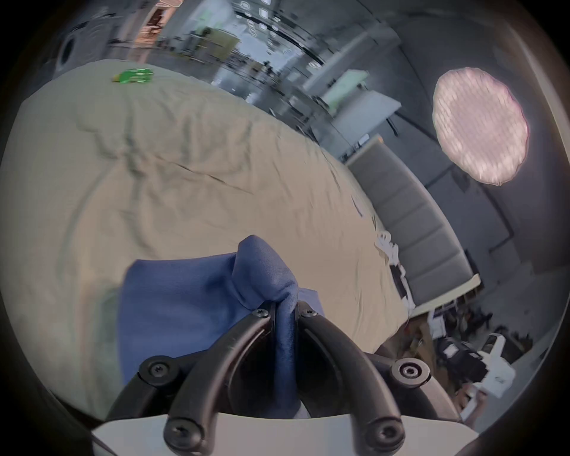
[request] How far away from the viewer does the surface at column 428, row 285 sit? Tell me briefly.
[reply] 616 millimetres.
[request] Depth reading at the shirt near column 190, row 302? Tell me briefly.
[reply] The shirt near column 190, row 302 sits about 146 millimetres away.
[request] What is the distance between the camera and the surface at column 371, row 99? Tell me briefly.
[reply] Looks like 2401 millimetres.
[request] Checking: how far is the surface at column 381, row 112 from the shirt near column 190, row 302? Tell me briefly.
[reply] Estimated: 3349 millimetres.
